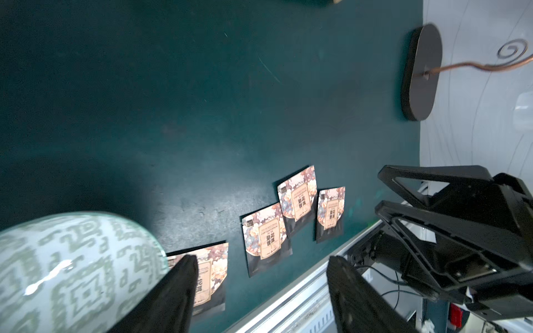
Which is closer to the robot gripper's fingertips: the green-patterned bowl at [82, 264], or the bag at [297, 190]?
the green-patterned bowl
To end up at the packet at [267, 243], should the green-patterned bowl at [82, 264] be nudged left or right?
right
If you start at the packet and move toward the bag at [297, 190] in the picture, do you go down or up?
up
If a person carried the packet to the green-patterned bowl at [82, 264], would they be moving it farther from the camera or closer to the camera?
closer
